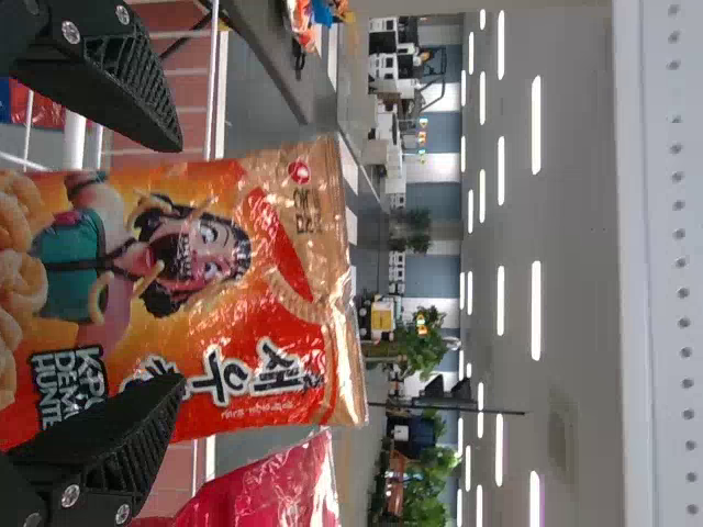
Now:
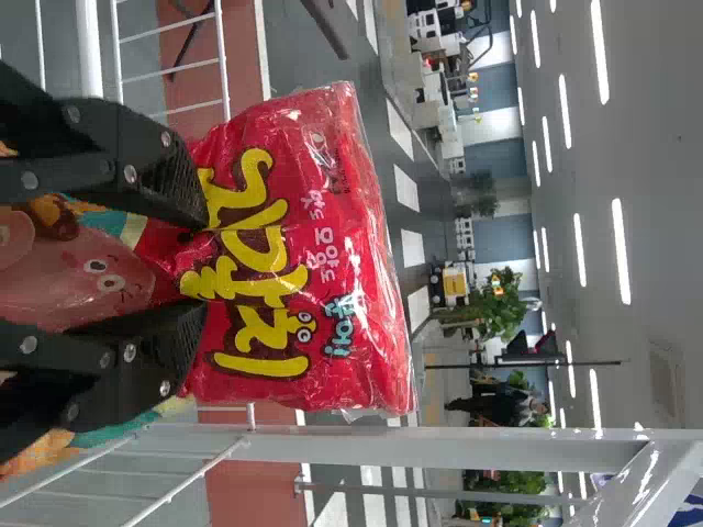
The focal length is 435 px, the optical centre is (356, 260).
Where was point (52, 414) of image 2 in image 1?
on the gripper
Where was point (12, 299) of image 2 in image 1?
out of view
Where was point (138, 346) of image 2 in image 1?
on the gripper
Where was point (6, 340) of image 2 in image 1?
on the gripper
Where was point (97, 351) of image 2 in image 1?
on the gripper
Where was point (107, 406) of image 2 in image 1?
on the gripper
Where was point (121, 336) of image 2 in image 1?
on the gripper
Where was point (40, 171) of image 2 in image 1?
out of view
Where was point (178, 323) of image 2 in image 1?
on the gripper
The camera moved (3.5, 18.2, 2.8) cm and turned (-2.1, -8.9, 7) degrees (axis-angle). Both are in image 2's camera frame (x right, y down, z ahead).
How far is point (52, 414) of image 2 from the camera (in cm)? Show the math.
Match in image 1: it moves with the camera, so can't triangulate
Estimated depth ≈ 11.2 cm
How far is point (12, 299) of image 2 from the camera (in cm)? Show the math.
Match in image 1: out of view, so can't triangulate
Estimated depth ≈ 15.7 cm
